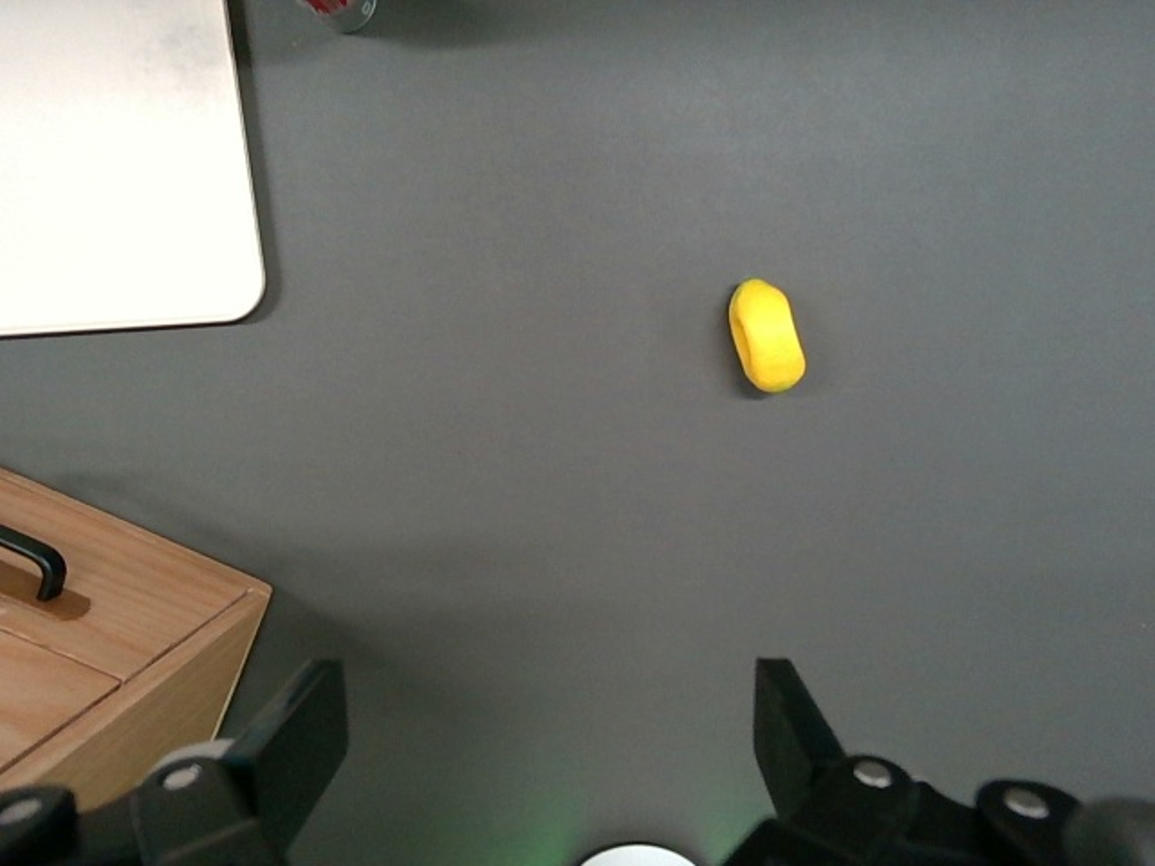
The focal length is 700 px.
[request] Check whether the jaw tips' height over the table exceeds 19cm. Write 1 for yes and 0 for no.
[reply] 1.
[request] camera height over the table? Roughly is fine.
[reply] About 55cm.
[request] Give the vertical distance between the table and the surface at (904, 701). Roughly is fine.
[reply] About 0cm.
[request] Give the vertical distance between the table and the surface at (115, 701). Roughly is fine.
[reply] About 18cm.
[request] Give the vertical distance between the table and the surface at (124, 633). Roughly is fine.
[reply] About 12cm.
